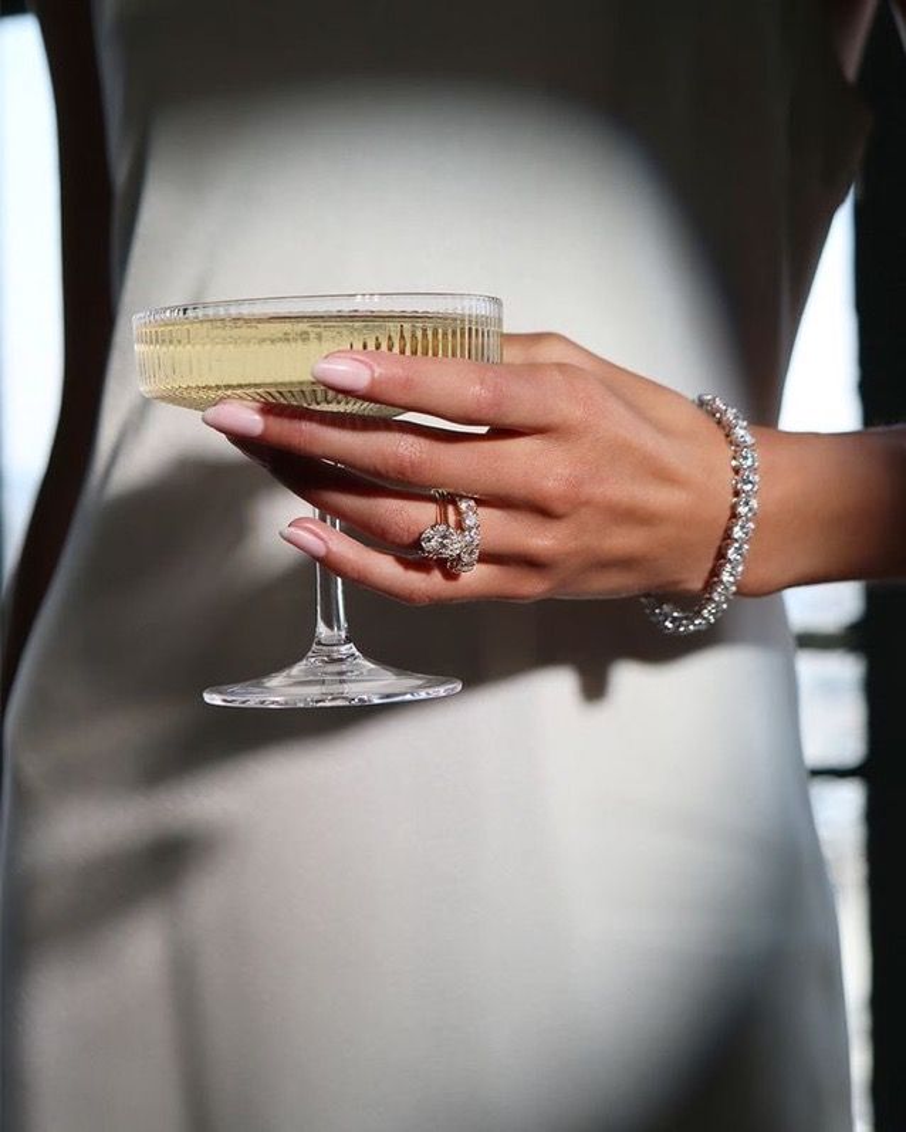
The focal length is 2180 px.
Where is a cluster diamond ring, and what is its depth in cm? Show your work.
Pixel: (453, 537)
Edges: (452, 571), (457, 496)
Apparent size = √((457 - 452)² + (571 - 496)²) = 75 px
Physical size ≈ 2.3 cm
Distance from the camera = focal length · physical size / apparent size = 2180 · 2.3 / 75 = 66.9 cm
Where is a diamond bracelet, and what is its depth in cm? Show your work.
Pixel: (730, 536)
Edges: (693, 632), (744, 422)
Apparent size = √((744 - 693)² + (632 - 422)²) = 216 px
Physical size ≈ 7.2 cm
Distance from the camera = focal length · physical size / apparent size = 2180 · 7.2 / 216 = 72.7 cm
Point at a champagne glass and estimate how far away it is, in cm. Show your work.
Pixel: (283, 378)
Edges: (297, 298), (337, 705)
Apparent size = √((337 - 297)² + (705 - 298)²) = 409 px
Physical size ≈ 12.2 cm
Distance from the camera = focal length · physical size / apparent size = 2180 · 12.2 / 409 = 65.0 cm
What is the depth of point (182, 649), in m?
0.817
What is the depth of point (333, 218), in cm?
81.8
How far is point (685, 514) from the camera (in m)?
0.705
